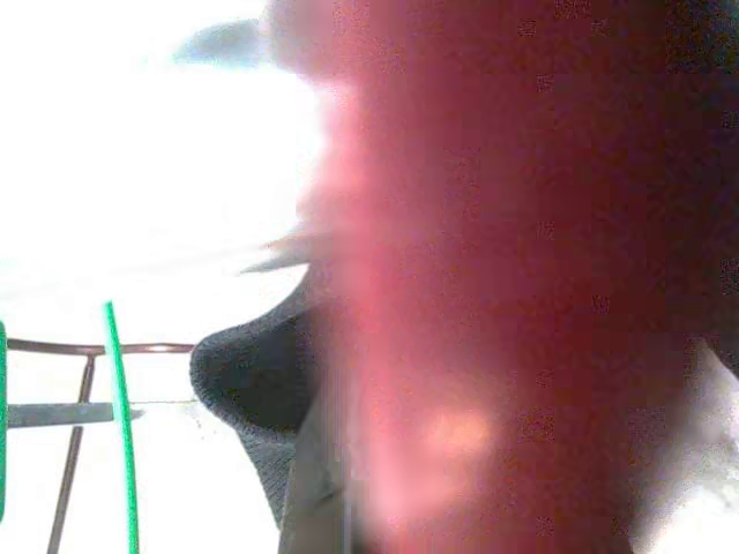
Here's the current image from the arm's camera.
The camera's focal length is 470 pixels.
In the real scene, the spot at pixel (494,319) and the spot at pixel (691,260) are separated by 29 mm, point to point.
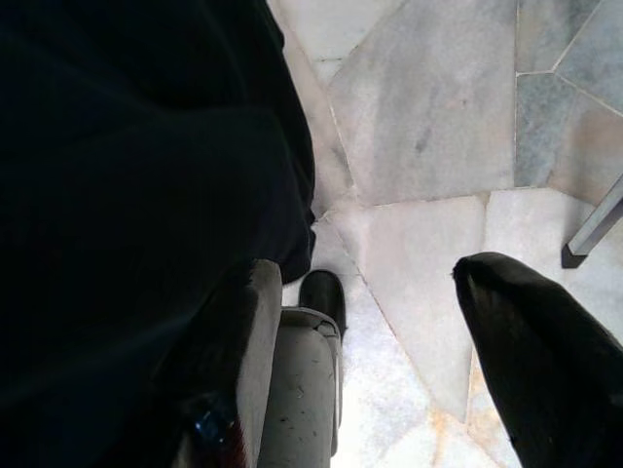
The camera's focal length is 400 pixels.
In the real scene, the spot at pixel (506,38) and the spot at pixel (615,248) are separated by 356 mm, point to point.
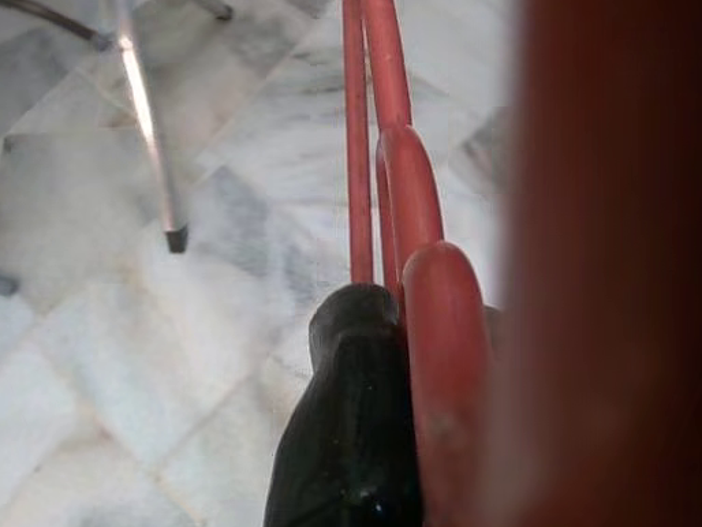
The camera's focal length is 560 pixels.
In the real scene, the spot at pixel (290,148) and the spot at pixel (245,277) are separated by 218 mm, point to point.
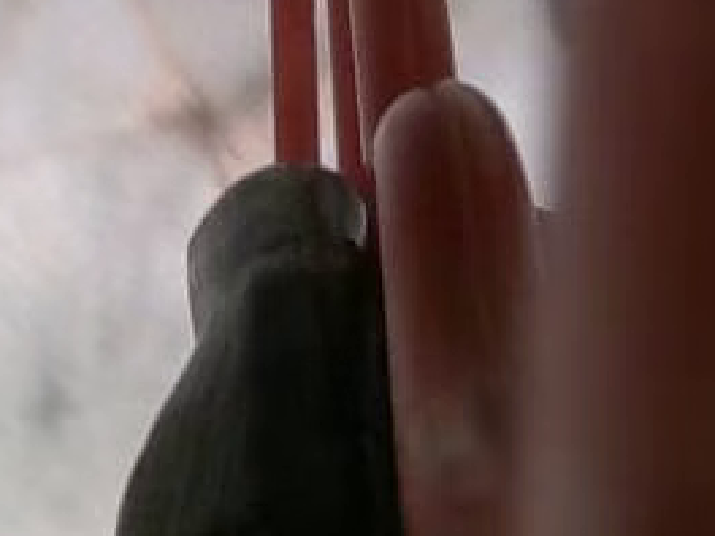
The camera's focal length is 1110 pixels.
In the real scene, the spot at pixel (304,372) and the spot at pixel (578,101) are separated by 38 mm, point to point.
